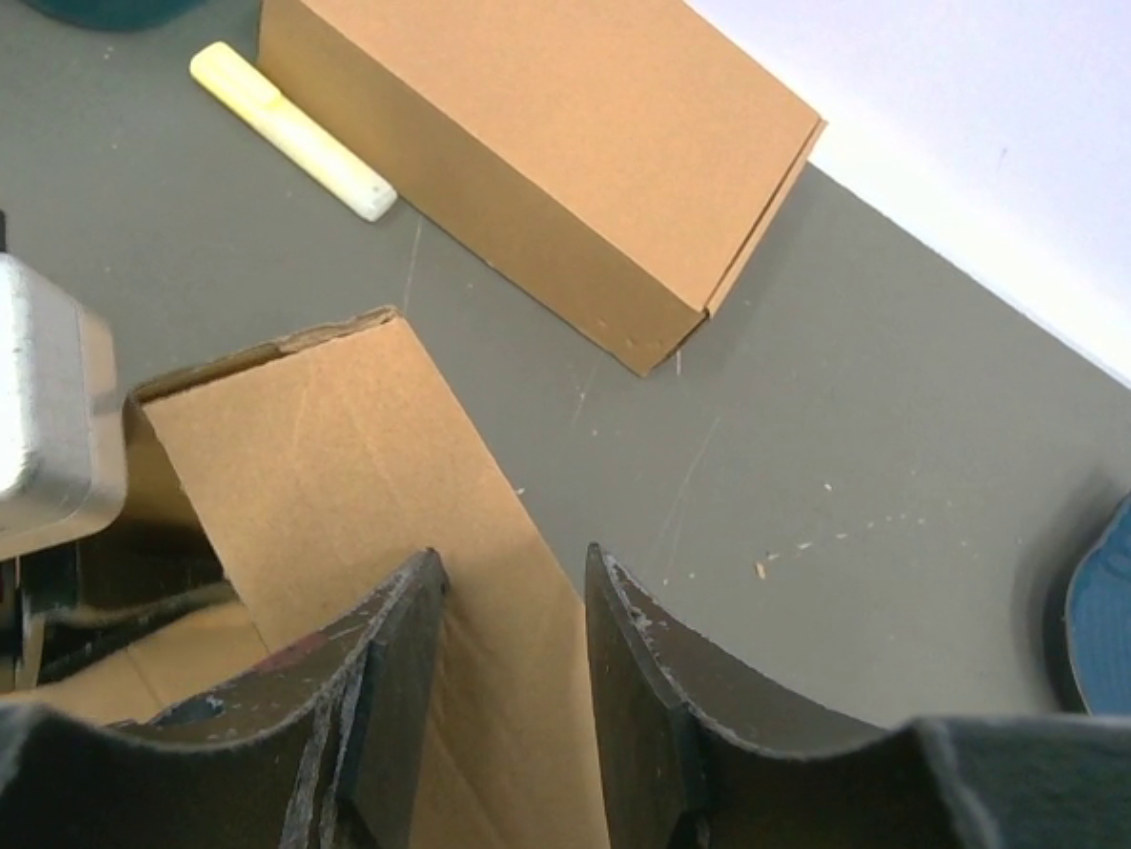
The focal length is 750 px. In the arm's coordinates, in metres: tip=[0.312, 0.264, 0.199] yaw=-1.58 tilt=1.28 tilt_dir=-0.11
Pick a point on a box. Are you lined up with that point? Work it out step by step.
Box: pixel (596, 144)
Where the gripper would land if it went straight down: (496, 574)
Gap right in the picture ≈ 0.080 m
Gap up in the picture ≈ 0.248 m
Picture right, in the arm's axes = (cos(yaw), sin(yaw)) = (cos(-1.58), sin(-1.58)) = (-0.009, -1.000)
Picture up, in the arm's axes = (-sin(yaw), cos(yaw)) = (1.000, -0.009)
Move = gap right * picture right + gap up * picture up = 0.080 * (-0.009, -1.000) + 0.248 * (1.000, -0.009) = (0.247, -0.082) m
Goal = tip + move = (0.312, 0.264) + (0.247, -0.082) = (0.559, 0.182) m
Length of the move = sqrt(0.247^2 + (-0.082)^2) = 0.260 m
Lined up (within 0.02 m)? 0.260 >= 0.02, so no
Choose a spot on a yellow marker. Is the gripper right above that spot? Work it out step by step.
Yellow marker: pixel (241, 86)
Where the gripper would land if it went straight down: (496, 574)
Gap right in the picture ≈ -0.091 m
Gap up in the picture ≈ 0.273 m
Picture right, in the arm's axes = (cos(yaw), sin(yaw)) = (cos(-1.58), sin(-1.58)) = (-0.009, -1.000)
Picture up, in the arm's axes = (-sin(yaw), cos(yaw)) = (1.000, -0.009)
Move = gap right * picture right + gap up * picture up = -0.091 * (-0.009, -1.000) + 0.273 * (1.000, -0.009) = (0.274, 0.089) m
Goal = tip + move = (0.312, 0.264) + (0.274, 0.089) = (0.586, 0.353) m
Length of the move = sqrt(0.274^2 + 0.089^2) = 0.288 m
Lined up (within 0.02 m)? 0.288 >= 0.02, so no
